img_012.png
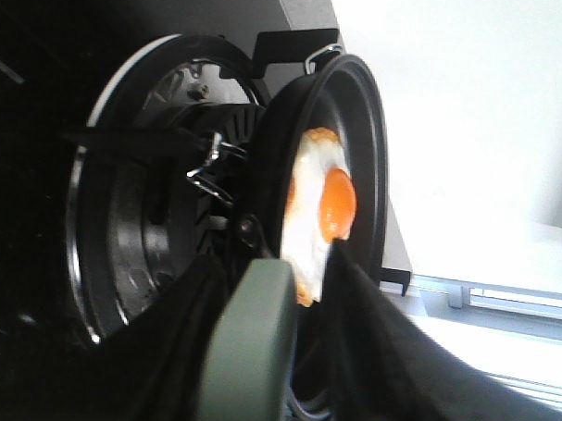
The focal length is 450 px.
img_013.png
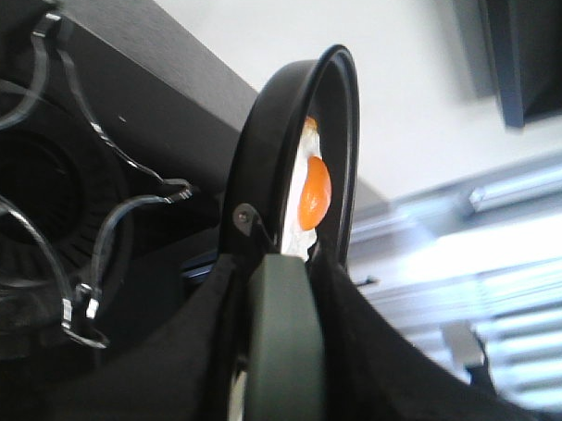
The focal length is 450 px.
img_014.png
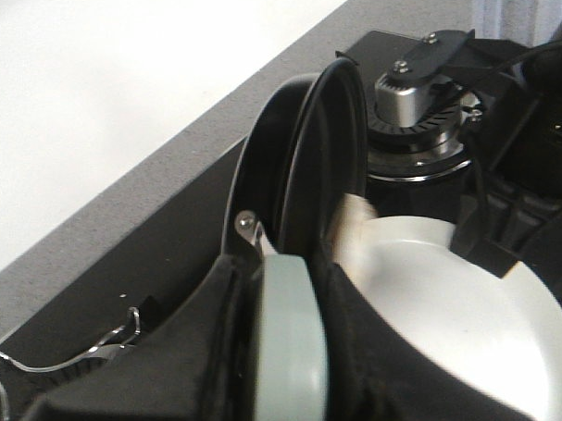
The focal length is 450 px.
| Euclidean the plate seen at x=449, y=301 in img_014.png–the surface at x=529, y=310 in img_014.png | 5 cm |
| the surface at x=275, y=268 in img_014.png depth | 11 cm |
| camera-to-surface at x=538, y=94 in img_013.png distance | 59 cm |
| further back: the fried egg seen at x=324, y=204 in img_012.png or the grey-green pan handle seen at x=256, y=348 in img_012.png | The fried egg |
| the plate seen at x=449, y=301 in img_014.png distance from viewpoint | 33 cm |
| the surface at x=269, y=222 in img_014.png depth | 16 cm |
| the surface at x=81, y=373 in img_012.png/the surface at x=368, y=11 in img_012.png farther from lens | The surface at x=368, y=11 in img_012.png |
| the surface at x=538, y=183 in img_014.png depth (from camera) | 29 cm |
